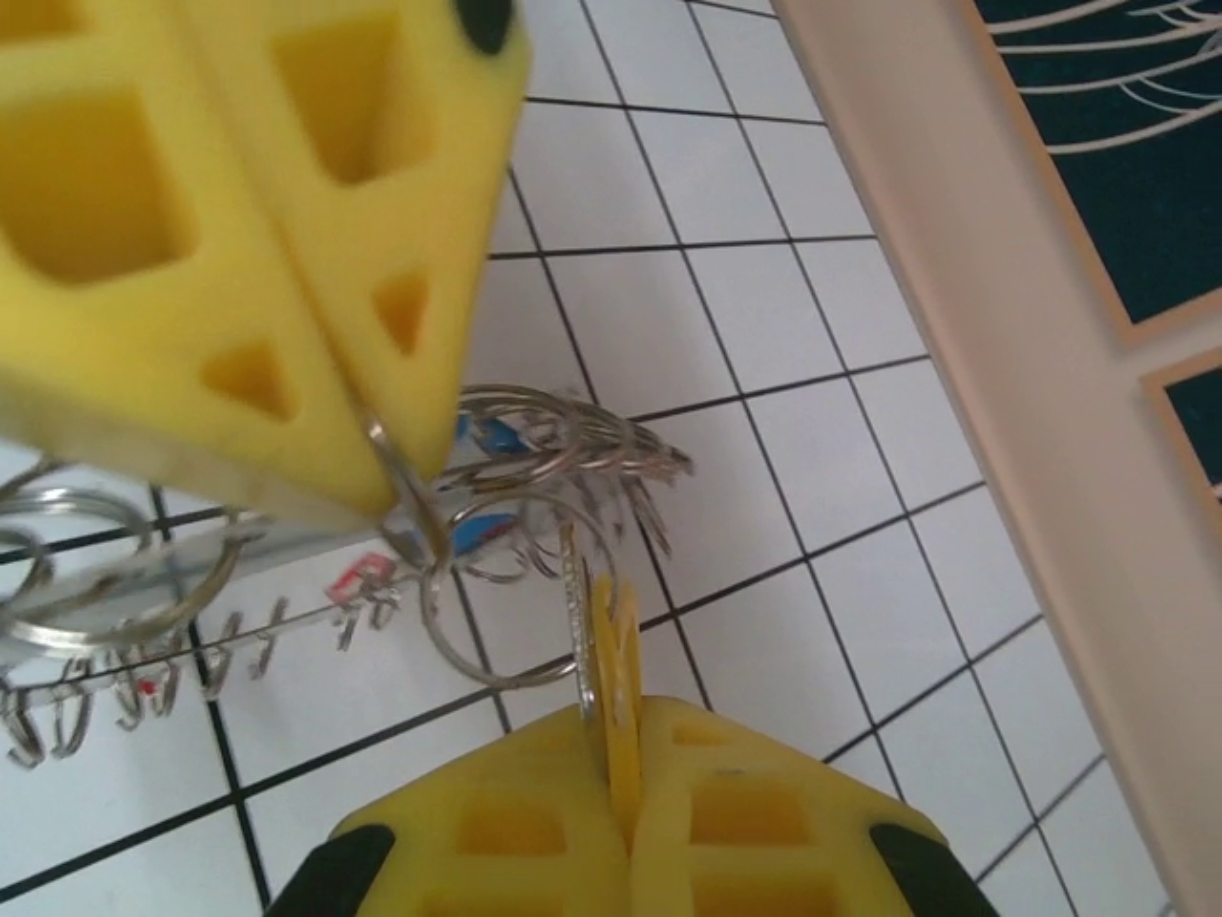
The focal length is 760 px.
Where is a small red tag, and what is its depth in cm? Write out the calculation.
Pixel: (375, 568)
Edges: (327, 595), (390, 559)
Apparent size = sqrt((390 - 327)^2 + (595 - 559)^2) = 73 px
True size ≈ 2.8 cm
Distance = focal length * true size / apparent size = 760 * 2.8 / 73 = 29.2 cm
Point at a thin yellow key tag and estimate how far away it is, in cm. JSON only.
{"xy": [621, 726], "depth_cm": 7.0}
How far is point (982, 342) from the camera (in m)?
0.564
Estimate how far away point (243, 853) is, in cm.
25.3
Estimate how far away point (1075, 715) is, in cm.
50.7
